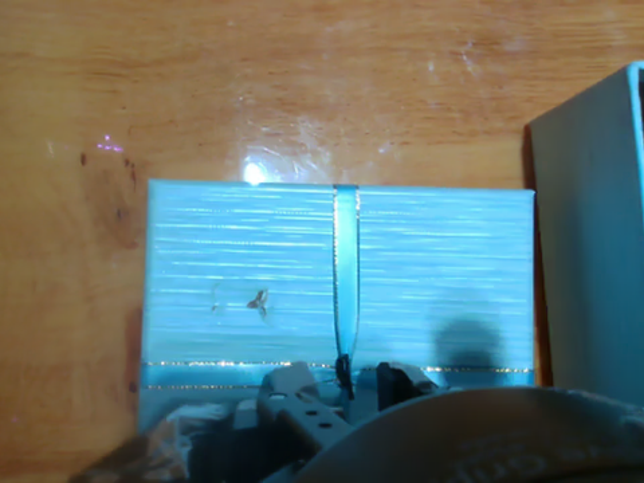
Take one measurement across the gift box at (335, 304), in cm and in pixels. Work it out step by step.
Real span ≈ 14.8 cm
Edge pixels: (145, 304), (531, 304)
Apparent span = 531 - 145 = 386 px
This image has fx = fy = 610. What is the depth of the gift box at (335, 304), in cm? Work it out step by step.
Depth = focal length × real span / apparent span = 610 × 14.8 / 386 = 23.4 cm
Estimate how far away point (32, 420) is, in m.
0.26
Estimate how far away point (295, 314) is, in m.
0.23
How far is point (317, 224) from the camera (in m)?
0.24
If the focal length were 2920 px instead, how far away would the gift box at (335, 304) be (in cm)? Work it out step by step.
Depth = focal length × real span / apparent span = 2920 × 14.8 / 386 = 112.0 cm
